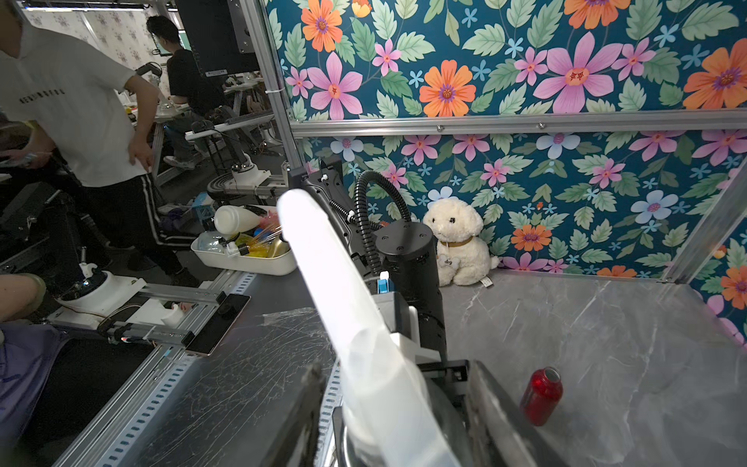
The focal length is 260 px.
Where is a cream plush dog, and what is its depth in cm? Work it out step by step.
Pixel: (452, 218)
Opposite edges: (450, 198), (472, 283)
Apparent size = √((472 - 450)² + (283 - 198)²) = 88 px
Actual size ≈ 22.2 cm
Depth = focal length · actual size / apparent size = 260 · 22.2 / 88 = 65.6 cm
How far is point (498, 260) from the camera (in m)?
0.720
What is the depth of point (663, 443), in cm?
43.9
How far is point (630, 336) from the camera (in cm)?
58.2
